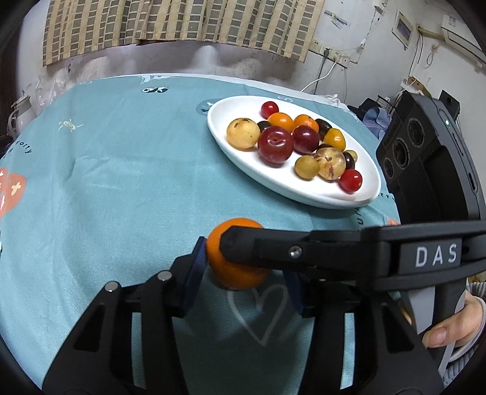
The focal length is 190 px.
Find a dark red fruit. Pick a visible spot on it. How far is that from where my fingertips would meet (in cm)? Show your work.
Where the fingertips would meet: pixel (242, 241), depth ~ 13.1 cm
Dark red fruit: pixel (275, 143), depth ~ 18.6 cm
Forward = object depth - fingertip depth = 18.6 - 13.1 = 5.5 cm
Right of the fingertips ~ 3.4 cm
Down from the fingertips ~ -8.6 cm
Straight-line distance = sqrt(forward**2 + right**2 + down**2) = sqrt(5.5**2 + 3.4**2 + (-8.6)**2) = 10.8 cm
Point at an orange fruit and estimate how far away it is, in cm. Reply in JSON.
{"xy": [281, 119], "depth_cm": 23.8}
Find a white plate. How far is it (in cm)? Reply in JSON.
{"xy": [284, 185], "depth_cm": 14.6}
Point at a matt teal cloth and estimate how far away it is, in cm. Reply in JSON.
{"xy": [129, 176], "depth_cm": 15.5}
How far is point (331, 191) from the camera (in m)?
0.20
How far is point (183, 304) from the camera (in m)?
0.07
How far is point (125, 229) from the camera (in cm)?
12.0
